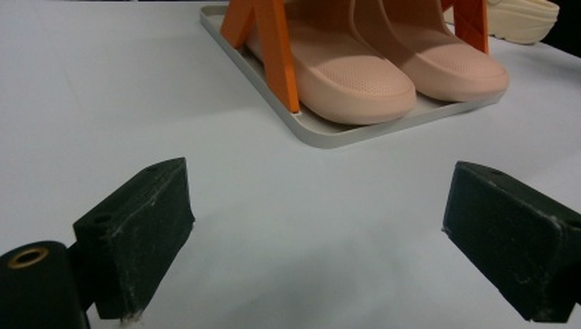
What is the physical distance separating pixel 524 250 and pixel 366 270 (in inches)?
3.13

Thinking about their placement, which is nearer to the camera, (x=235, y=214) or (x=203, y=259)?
(x=203, y=259)

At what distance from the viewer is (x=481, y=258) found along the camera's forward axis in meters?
0.084

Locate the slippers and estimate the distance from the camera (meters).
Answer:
(356, 76), 0.205 meters

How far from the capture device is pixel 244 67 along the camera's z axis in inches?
10.09

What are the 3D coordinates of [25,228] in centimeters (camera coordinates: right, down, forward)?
(-12.0, 2.9, 13.3)

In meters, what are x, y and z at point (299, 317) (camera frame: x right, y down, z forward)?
(0.004, 0.063, 0.122)

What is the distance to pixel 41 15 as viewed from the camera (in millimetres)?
289

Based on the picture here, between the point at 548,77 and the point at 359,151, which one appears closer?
the point at 359,151

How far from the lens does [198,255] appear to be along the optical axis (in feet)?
0.445

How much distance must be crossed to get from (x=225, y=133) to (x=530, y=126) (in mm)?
267

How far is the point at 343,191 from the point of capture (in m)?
0.177

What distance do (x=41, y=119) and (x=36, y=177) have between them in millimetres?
53

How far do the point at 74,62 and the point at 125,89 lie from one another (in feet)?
0.199

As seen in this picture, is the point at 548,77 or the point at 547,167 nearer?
the point at 547,167

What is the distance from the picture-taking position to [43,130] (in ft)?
0.585

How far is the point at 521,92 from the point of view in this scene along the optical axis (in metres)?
0.317

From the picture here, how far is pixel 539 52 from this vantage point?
425mm
